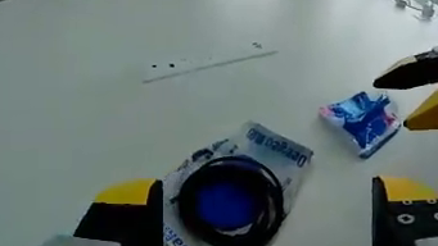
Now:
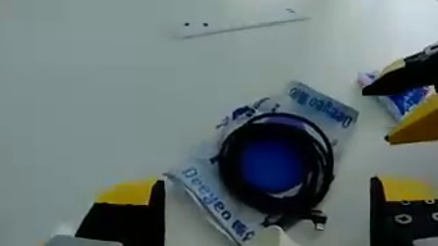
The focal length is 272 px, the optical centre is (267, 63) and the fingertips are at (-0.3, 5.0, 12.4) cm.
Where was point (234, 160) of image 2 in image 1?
[192, 201]
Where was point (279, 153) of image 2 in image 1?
[233, 193]
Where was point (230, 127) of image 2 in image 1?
[189, 169]
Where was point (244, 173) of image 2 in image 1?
[201, 213]
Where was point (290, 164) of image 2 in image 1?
[243, 204]
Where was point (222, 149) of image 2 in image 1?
[182, 190]
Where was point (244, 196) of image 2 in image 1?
[201, 233]
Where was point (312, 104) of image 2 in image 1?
[268, 144]
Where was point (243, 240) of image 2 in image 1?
out of view
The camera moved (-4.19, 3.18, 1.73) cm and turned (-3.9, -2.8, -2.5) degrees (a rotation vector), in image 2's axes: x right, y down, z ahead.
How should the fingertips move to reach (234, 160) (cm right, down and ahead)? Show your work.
Match in image 1: (192, 201)
Lens distortion: too large to triangulate
Estimated depth ≈ 24.8 cm
Right of the camera ≈ -3.2 cm
Down from the camera ≈ 9.4 cm
From the fingertips = (right, down, depth) − fingertips = (-3.2, 9.4, 24.8) − (-0.3, 5.0, 12.4) = (-2.9, 4.4, 12.4) cm
If I closed now, would that point be between the fingertips? no
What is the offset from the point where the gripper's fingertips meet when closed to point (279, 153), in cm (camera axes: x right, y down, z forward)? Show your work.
Match in image 1: (233, 193)
Lens distortion: too large to triangulate
Estimated depth ≈ 26.8 cm
Right of the camera ≈ 1.2 cm
Down from the camera ≈ 9.2 cm
From the fingertips = (right, down, depth) − fingertips = (1.2, 9.2, 26.8) − (-0.3, 5.0, 12.4) = (1.5, 4.2, 14.4) cm
If I closed now, would that point be between the fingertips? no
